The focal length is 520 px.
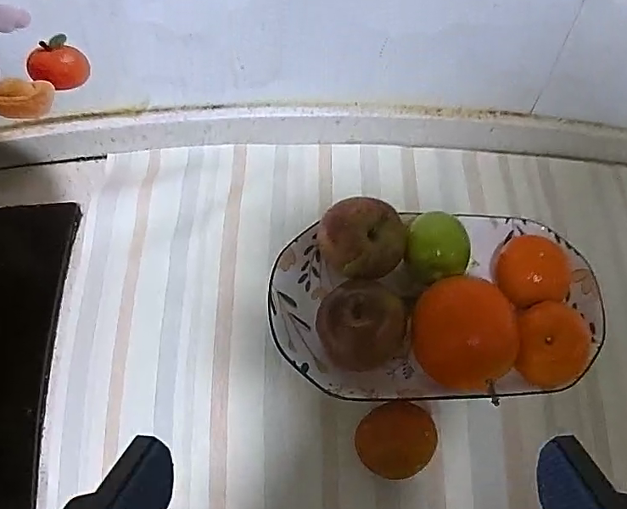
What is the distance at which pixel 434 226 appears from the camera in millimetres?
391

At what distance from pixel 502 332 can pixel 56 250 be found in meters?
0.385

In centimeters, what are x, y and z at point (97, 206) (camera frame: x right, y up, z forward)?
(-20.5, 4.8, 46.6)

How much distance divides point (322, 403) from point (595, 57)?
1.272 feet

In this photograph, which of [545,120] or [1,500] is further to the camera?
[545,120]

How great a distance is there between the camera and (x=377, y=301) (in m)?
0.354

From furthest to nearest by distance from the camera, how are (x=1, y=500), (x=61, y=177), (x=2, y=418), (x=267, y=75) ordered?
1. (x=61, y=177)
2. (x=267, y=75)
3. (x=2, y=418)
4. (x=1, y=500)

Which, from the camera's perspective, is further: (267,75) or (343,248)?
(267,75)

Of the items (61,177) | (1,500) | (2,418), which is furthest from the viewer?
(61,177)

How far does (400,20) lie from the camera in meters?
0.389

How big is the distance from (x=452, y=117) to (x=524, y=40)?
0.106 m

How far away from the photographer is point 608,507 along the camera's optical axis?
0.076 m

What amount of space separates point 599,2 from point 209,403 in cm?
45.3

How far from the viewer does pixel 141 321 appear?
1.355ft

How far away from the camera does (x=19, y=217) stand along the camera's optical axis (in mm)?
457

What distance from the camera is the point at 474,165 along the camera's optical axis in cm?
50.0

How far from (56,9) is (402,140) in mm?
343

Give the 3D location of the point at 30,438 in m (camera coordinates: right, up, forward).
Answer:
(-0.231, -0.141, 0.355)

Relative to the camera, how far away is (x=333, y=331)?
13.89 inches

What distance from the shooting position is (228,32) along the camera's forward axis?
1.308 ft

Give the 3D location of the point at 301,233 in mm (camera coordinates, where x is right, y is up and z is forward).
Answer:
(-10, 18, 455)

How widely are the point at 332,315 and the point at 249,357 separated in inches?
3.38
